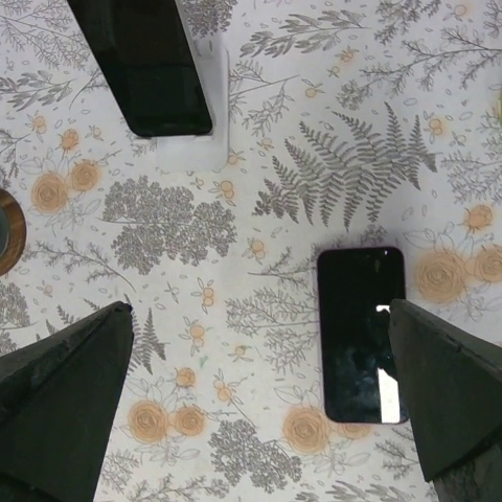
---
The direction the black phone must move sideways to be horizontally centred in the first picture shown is right.
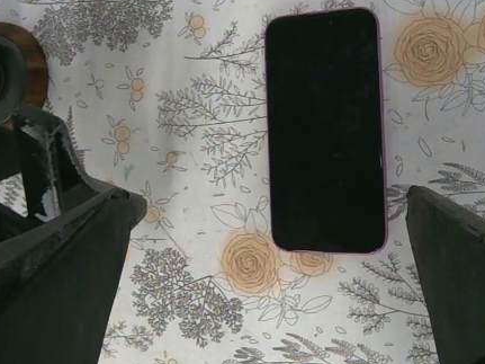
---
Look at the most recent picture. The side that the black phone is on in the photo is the right.
